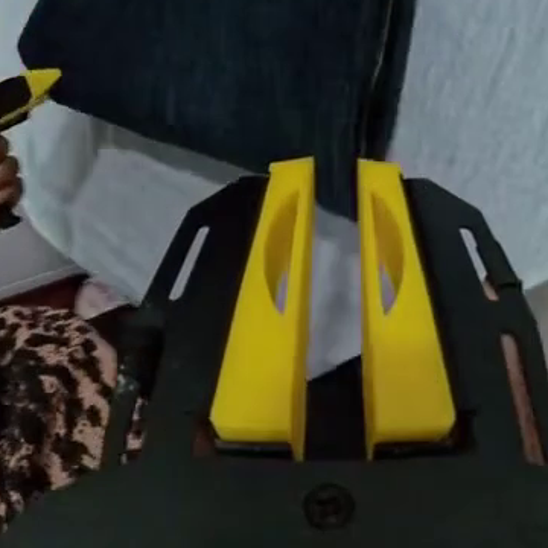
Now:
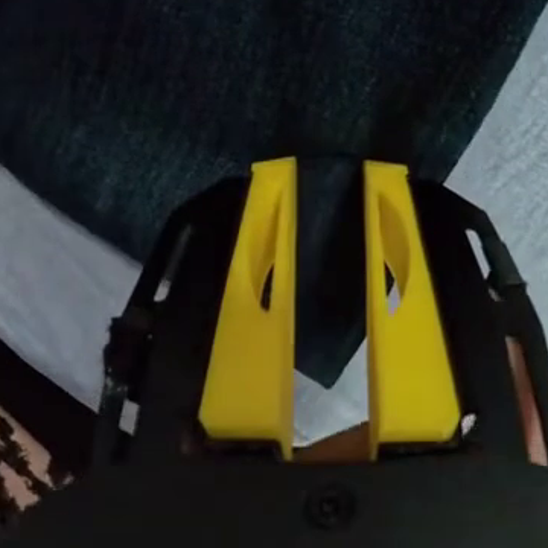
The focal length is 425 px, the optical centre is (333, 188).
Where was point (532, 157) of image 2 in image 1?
out of view
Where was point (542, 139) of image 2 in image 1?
out of view
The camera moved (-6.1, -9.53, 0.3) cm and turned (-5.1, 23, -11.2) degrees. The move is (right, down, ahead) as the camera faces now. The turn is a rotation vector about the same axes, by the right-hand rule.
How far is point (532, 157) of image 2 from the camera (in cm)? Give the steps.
Match in image 1: out of view, so can't triangulate
Depth by eye ≈ 16.8 cm
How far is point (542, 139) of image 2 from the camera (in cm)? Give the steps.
Match in image 1: out of view, so can't triangulate
Depth by eye ≈ 16.5 cm
